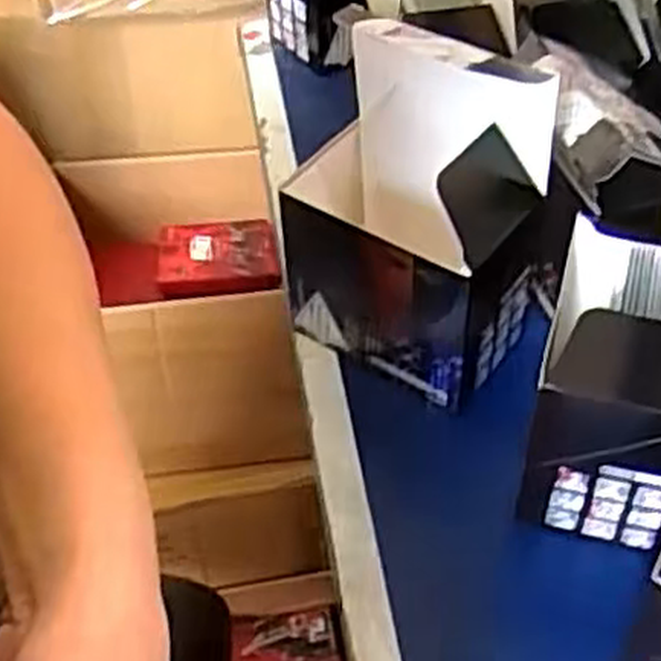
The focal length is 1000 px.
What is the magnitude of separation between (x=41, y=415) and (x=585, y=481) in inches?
8.68

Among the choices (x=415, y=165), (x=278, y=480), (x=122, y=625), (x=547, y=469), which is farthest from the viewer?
(x=278, y=480)

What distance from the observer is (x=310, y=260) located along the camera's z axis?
0.480 m

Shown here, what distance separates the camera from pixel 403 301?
0.456 metres

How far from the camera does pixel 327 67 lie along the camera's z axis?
697mm

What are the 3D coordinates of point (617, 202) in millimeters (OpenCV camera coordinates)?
(129, -57, 441)

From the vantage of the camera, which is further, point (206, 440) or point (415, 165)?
point (206, 440)

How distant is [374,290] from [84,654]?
9.71 inches

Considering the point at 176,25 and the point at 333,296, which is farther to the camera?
the point at 176,25

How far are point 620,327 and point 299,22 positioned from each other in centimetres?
38.5

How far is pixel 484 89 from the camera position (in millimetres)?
417

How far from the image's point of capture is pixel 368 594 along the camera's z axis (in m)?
0.416

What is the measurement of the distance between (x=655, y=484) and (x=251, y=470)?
564 mm

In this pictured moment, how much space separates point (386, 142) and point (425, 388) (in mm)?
121

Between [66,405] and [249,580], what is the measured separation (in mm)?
739

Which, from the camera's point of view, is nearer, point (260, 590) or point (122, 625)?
point (122, 625)

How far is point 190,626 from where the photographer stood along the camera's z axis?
0.502 metres

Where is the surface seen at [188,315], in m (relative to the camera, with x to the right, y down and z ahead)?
(-0.112, -0.012, 0.797)

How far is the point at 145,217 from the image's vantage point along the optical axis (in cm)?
98.2

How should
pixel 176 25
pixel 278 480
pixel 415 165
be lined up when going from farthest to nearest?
pixel 278 480, pixel 176 25, pixel 415 165

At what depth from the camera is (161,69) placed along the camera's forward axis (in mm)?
869

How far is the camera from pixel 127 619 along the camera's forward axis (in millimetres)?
267

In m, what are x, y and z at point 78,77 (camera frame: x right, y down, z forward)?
(-0.218, -0.220, 0.876)
